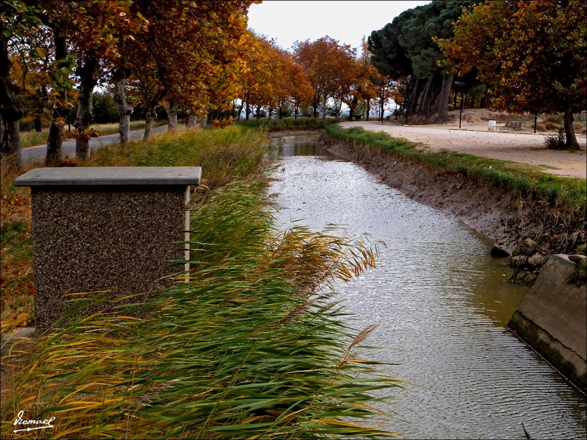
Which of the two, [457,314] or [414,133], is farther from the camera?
[414,133]

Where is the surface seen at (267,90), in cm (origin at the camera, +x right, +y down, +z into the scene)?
(-224, -1135, 5156)

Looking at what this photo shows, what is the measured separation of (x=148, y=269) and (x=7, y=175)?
7.40 metres

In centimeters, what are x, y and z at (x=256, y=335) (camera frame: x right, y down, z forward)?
(-24, 75, 379)

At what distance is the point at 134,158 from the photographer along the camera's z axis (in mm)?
12234

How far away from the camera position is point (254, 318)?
13.7 feet

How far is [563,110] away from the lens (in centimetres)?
1905

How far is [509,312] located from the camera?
7430 mm

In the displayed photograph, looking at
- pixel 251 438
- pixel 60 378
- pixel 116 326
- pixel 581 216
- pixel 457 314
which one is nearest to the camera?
pixel 251 438

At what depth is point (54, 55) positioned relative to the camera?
15258 millimetres

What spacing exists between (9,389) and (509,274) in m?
7.49

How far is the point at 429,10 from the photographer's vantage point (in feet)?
159

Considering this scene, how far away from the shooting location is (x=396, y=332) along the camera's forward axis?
21.5 feet

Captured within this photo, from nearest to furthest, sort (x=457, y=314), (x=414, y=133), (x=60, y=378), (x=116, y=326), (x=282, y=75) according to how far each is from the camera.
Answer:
(x=60, y=378) → (x=116, y=326) → (x=457, y=314) → (x=414, y=133) → (x=282, y=75)

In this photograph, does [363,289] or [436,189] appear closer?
[363,289]

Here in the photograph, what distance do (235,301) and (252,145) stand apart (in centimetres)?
1532

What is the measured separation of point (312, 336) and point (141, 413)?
1.49 metres

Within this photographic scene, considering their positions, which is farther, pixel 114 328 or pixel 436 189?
pixel 436 189

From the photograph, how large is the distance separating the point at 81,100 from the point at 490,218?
978 centimetres

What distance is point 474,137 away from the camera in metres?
28.5

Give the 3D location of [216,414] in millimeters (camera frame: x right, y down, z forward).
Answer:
(-417, 1053, 3178)

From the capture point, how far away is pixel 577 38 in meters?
17.0

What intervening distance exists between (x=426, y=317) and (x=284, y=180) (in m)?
13.4
